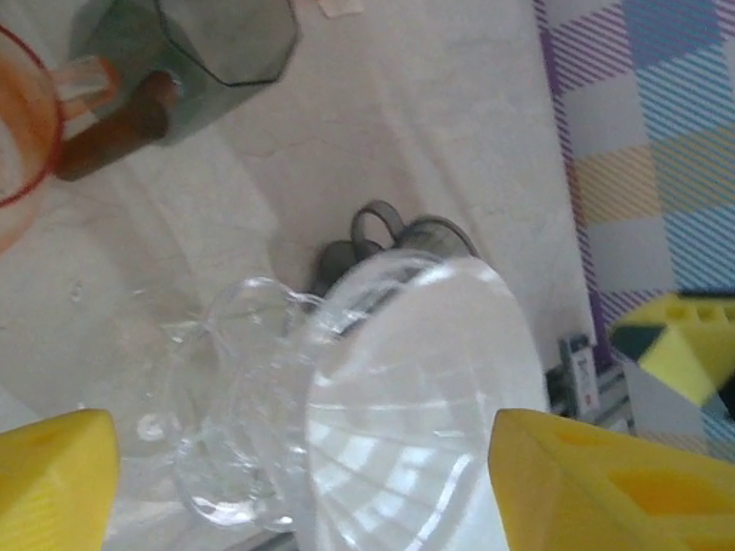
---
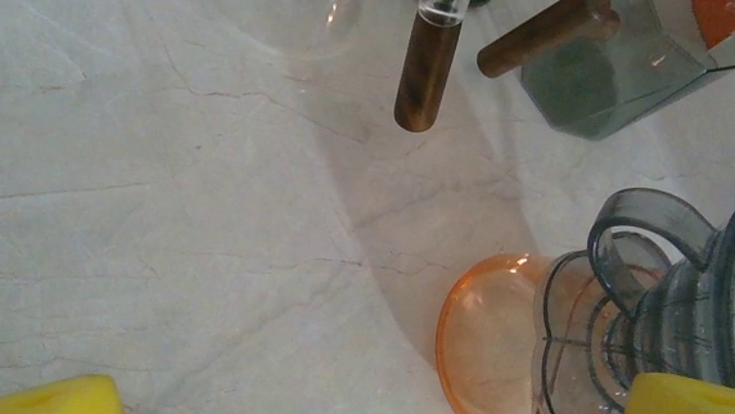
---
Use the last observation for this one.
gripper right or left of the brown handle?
left
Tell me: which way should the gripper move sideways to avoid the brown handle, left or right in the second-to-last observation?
right
